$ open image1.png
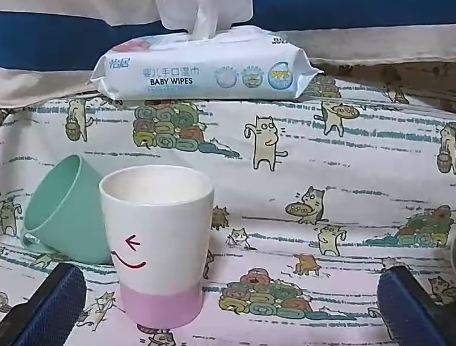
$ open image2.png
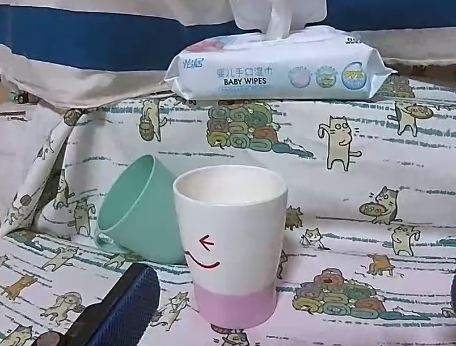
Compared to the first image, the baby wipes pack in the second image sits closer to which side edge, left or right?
right
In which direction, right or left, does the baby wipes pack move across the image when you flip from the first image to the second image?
right
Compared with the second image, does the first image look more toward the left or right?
right
